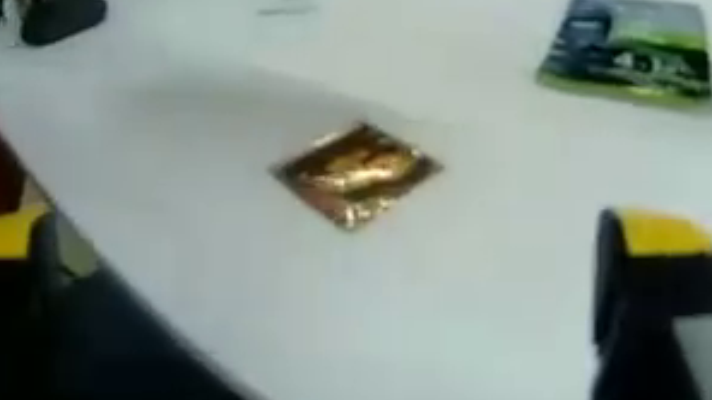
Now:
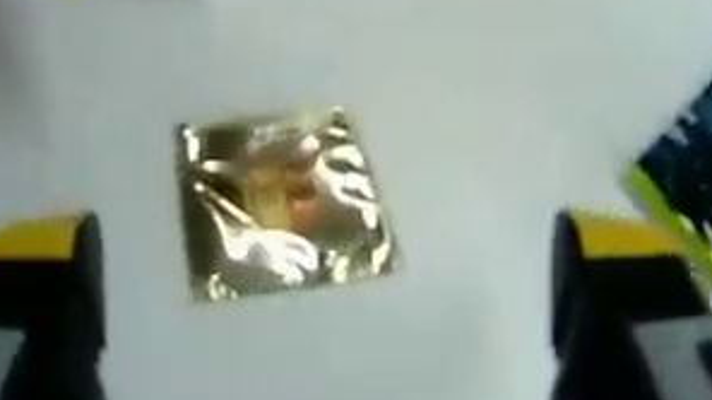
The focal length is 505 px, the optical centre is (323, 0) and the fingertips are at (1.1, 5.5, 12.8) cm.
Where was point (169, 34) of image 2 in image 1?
[220, 130]
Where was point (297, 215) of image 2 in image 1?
[373, 168]
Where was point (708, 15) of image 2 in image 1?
out of view
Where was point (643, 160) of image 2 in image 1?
[542, 69]
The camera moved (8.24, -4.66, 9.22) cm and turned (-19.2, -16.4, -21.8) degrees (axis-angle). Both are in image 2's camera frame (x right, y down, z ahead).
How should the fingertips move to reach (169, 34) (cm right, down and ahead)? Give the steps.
Same point in image 1: (220, 130)
Lens distortion: small
Without the rotation = (220, 130) rotated by (19.2, 16.4, 21.8) degrees = (357, -59)
Disparity in x = 357 − 169 = 188 px
Pixels from centre = 357 − 323 = 34 px
Depth = (focal length × move right − pixels from centre × move ahead) / disparity = (505 × 8.24 − 34 × 9.22) / 188 = (4161.2 − 313.48) / 188 = 3847.72 / 188 = 20.5 cm
Right of the camera ≈ -6.5 cm
Down from the camera ≈ 1.4 cm
Offset = (right, down, depth) − fingertips = (-6.5, 1.4, 20.5) − (1.1, 5.5, 12.8) = (-7.6, -4.1, 7.7) cm
Between the fingers? no
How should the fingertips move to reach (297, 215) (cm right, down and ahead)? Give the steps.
Same point in image 1: (373, 168)
Lens distortion: noticeable, but triangulation still works here
Without the rotation = (373, 168) rotated by (19.2, 16.4, 21.8) degrees = (482, 34)
Disparity in x = 482 − 297 = 185 px
Pixels from centre = 482 − 323 = 159 px
Depth = (focal length × move right − pixels from centre × move ahead) / disparity = (505 × 8.24 − 159 × 9.22) / 185 = (4161.2 − 1465.98) / 185 = 2695.22 / 185 = 14.6 cm
Right of the camera ≈ -0.8 cm
Down from the camera ≈ 6.6 cm
Offset = (right, down, depth) − fingertips = (-0.8, 6.6, 14.6) − (1.1, 5.5, 12.8) = (-1.9, 1.1, 1.8) cm
Between the fingers? no
